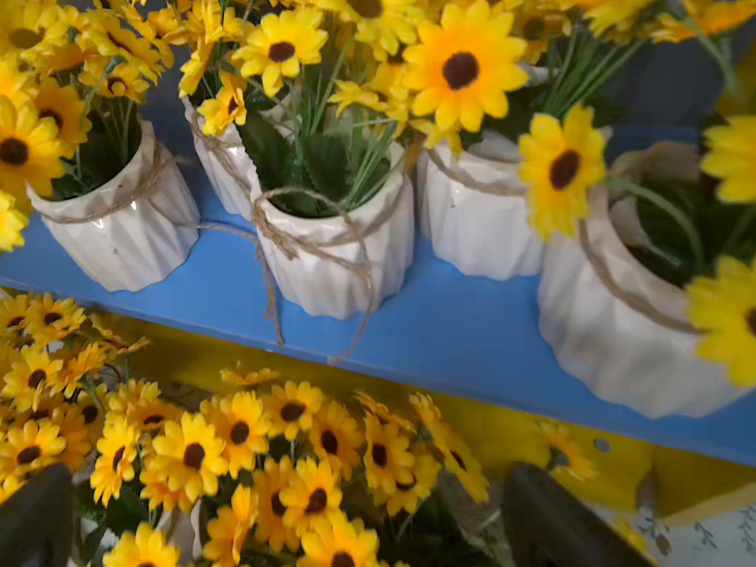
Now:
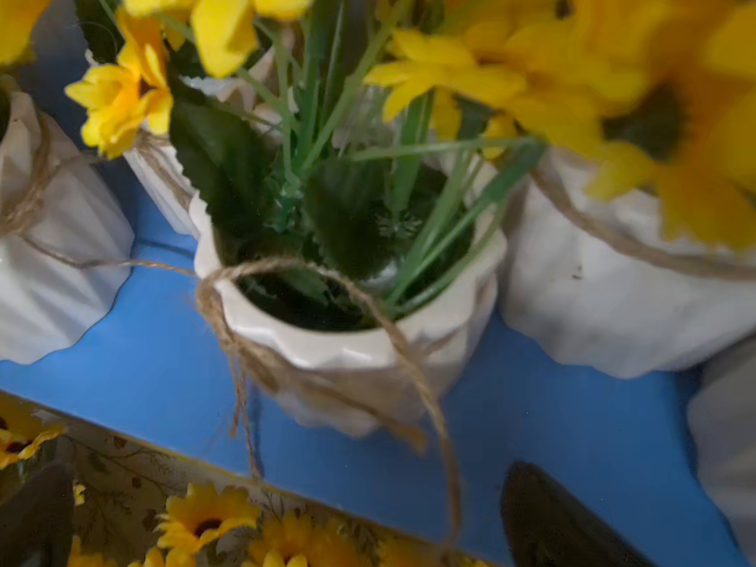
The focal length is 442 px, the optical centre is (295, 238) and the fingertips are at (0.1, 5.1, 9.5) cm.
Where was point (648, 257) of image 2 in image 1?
[479, 187]
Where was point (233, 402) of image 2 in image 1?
[266, 300]
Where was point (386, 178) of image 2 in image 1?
[346, 151]
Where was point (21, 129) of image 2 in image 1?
[149, 139]
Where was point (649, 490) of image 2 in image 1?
[510, 337]
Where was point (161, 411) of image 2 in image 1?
[221, 313]
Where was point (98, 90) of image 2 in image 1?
[209, 110]
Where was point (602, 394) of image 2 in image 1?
[492, 290]
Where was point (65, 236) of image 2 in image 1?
[167, 204]
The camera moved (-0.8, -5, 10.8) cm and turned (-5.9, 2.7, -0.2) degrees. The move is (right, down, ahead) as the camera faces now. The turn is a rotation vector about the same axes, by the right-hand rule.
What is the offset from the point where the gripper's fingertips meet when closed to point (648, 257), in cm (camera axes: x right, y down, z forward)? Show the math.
Match in image 1: (479, 187)
Lens distortion: small
Without the rotation = (479, 187) rotated by (5.9, -2.7, 0.2) degrees = (458, 142)
Parallax in x = 458 - 648 = -190 px
Pixels from centre = 458 - 295 = 163 px
Depth = (focal length × move right - pixels from centre × move ahead) / parallax = (442 × (-0.8) - 163 × 10.8) / (-190) = (-353.6 - 1760.4) / (-190) = -2114 / (-190) = 11.1 cm
Right of the camera = (x - centre x) × depth / focal length = (648 - 295) × 11.1 / 442 = 8.9 cm
Down from the camera = (y - centre y) × depth / focal length = (257 - 238) × 11.1 / 442 = 0.5 cm
From the fingertips = (right, down, depth) - fingertips = (8.9, 0.5, 11.1) - (0.1, 5.1, 9.5) = (8.8, -4.6, 1.6) cm
Is that point where the fingertips would close? no
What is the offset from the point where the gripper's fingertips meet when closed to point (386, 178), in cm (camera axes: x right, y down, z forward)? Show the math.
Match in image 1: (346, 151)
Lens distortion: small, but non-square pixels can throw off triangulation
Depth by eye ≈ 10.9 cm
Right of the camera = (x - centre x) × depth / focal length = (386 - 295) × 10.9 / 442 = 2.2 cm
Down from the camera = (y - centre y) × depth / focal length = (178 - 238) × 10.9 / 442 = -1.5 cm
From the fingertips = (right, down, depth) - fingertips = (2.2, -1.5, 10.9) - (0.1, 5.1, 9.5) = (2.1, -6.6, 1.4) cm
Is that point where the fingertips would close? no
